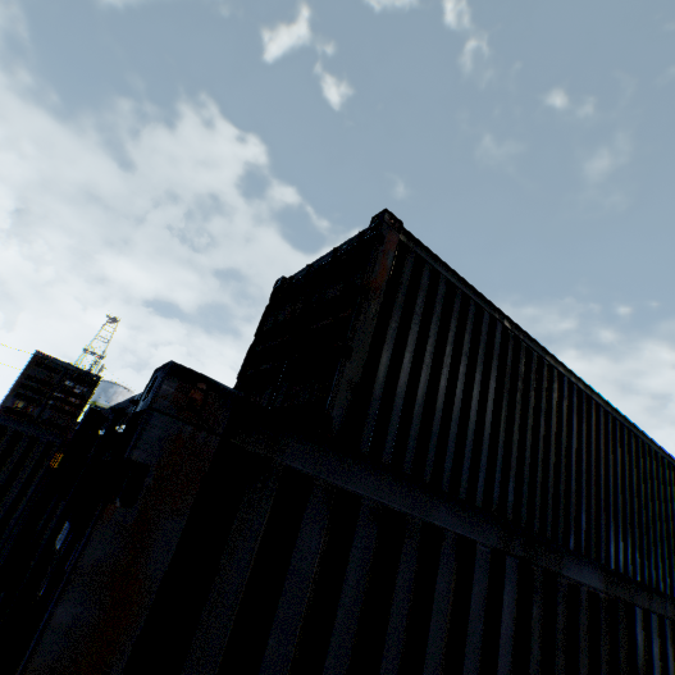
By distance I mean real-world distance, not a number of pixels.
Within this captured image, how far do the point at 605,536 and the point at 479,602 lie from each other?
5.37 metres

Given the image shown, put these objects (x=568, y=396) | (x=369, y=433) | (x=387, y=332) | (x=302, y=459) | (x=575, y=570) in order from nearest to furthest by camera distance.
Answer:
(x=302, y=459) < (x=575, y=570) < (x=369, y=433) < (x=387, y=332) < (x=568, y=396)

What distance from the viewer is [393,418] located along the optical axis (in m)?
4.13

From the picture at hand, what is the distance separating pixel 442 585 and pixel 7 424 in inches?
375

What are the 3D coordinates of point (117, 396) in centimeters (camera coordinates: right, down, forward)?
(-2779, 757, 5134)

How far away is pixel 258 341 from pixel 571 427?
4.92 metres

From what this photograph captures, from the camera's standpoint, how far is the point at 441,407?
15.0ft

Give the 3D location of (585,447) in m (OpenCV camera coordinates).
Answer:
(3.89, 1.74, 6.45)

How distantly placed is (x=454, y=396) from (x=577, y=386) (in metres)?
3.13

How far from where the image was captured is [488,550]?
240cm

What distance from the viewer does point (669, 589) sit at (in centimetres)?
719

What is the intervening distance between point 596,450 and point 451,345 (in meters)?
3.70

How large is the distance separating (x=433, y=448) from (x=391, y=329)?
1.35 m

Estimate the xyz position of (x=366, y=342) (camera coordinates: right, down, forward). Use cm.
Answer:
(29, 6, 404)

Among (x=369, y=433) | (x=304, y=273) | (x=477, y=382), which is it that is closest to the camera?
(x=369, y=433)

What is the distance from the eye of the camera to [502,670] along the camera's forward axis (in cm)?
226

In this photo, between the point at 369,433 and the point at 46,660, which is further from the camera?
the point at 369,433

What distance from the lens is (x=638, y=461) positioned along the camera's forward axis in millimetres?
7488

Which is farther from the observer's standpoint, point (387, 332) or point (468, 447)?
point (468, 447)

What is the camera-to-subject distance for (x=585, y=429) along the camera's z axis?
6580mm

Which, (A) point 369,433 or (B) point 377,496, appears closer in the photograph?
(B) point 377,496

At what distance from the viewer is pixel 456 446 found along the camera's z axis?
4.63 meters

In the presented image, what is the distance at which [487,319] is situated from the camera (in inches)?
217
